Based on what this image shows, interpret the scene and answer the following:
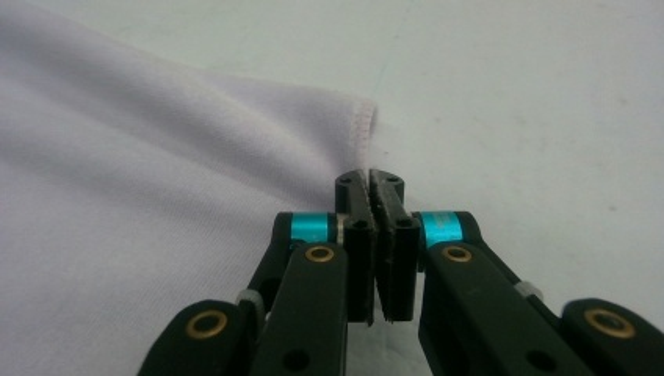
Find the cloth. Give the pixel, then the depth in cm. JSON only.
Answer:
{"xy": [157, 157], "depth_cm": 12.7}

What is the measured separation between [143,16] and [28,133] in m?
0.085

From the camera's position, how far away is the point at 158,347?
51 millimetres

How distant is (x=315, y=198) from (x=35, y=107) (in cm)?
13.9

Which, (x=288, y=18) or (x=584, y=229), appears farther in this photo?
(x=288, y=18)

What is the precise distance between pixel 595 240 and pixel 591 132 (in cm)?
4.7

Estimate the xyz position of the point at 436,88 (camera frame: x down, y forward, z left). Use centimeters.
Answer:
(-4.3, 14.9, -4.6)

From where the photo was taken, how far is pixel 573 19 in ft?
0.549

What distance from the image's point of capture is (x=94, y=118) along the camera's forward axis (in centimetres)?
13.9

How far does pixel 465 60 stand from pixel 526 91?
0.099 ft

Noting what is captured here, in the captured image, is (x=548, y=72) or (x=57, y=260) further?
(x=548, y=72)

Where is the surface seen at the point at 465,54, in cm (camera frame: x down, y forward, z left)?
(-6.2, 15.8, -6.3)

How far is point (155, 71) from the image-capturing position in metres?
0.128

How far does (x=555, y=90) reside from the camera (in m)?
0.145

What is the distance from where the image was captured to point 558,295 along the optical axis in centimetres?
10.5

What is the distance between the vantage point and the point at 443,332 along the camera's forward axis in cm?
6.6

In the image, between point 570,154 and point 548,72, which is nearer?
point 570,154

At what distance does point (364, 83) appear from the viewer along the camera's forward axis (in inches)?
5.98
